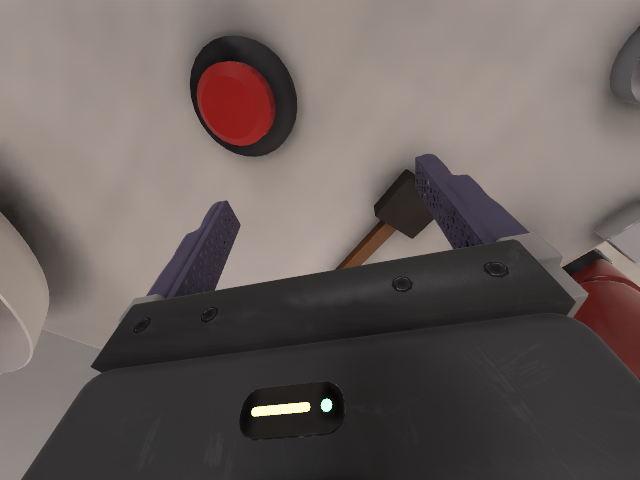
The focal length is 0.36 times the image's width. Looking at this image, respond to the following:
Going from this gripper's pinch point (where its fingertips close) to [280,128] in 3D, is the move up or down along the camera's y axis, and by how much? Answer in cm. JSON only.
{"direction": "up", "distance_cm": 5.8}

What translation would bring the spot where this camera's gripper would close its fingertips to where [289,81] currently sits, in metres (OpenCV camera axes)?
(-0.022, -0.085, 0.027)

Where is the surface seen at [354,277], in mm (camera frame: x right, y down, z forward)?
(9, 10, 64)

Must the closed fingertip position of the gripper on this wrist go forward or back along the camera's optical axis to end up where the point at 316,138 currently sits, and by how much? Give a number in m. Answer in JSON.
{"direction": "forward", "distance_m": 0.057}

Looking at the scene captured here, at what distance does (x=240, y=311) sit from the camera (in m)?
0.07

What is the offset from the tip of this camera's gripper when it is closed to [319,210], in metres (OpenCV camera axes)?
(0.000, -0.002, 0.097)

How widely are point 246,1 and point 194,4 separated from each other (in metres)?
0.04

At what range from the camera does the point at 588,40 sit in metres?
0.16

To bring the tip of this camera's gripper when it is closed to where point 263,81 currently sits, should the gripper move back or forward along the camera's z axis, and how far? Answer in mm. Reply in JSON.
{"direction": "forward", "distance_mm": 19}

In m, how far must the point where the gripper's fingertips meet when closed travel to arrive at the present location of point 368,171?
0.09

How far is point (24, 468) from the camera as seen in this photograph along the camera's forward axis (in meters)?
0.64

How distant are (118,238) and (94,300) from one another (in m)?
0.16

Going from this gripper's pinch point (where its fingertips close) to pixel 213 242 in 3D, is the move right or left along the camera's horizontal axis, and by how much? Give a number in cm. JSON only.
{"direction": "left", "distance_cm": 5.4}

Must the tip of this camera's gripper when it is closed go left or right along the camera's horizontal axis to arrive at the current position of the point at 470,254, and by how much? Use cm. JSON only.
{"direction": "right", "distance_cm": 3.7}

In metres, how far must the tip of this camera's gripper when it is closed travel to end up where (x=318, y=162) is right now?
0.08

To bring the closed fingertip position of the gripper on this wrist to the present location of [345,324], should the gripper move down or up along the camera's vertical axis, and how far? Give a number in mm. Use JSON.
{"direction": "down", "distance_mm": 46}

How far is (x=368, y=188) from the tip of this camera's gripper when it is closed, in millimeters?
93

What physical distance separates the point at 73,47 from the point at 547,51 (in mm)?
333

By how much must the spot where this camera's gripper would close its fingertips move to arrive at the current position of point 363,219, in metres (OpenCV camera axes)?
(0.043, 0.007, 0.099)

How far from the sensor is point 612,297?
12.56 inches
